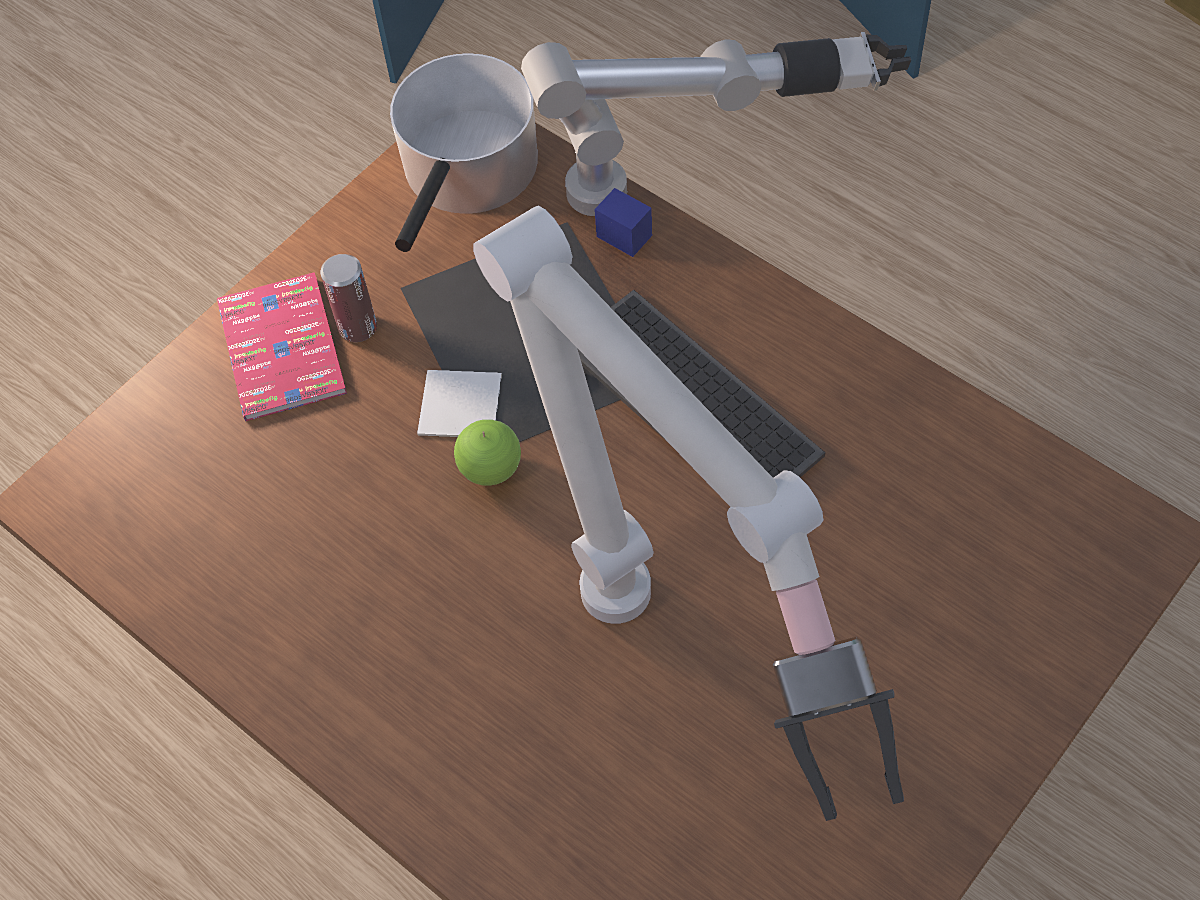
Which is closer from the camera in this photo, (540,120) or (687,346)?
(687,346)

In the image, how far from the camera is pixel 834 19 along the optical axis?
3654 mm

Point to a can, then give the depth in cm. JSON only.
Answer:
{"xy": [349, 297], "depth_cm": 211.9}

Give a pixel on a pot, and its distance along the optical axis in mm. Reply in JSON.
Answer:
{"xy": [463, 126], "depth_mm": 2395}

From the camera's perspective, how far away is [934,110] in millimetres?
3503

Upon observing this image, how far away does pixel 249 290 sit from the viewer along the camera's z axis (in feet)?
7.37

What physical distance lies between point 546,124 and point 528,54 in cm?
144.7

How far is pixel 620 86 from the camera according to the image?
2134 mm

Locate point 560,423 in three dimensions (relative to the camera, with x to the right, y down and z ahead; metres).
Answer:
(-0.041, -0.028, 1.711)

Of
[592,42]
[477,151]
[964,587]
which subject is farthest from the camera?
[592,42]

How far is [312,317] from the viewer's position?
2.22m

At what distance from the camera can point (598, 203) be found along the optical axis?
2274 mm

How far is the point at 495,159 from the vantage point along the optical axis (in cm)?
223.2

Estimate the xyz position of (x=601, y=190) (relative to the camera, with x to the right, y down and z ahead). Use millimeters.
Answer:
(2, -363, 2280)

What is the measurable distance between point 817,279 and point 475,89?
1119 mm

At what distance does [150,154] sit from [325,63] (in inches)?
17.33

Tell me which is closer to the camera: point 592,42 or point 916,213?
point 916,213

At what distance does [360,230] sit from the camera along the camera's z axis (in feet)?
7.58

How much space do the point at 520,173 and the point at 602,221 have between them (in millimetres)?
148
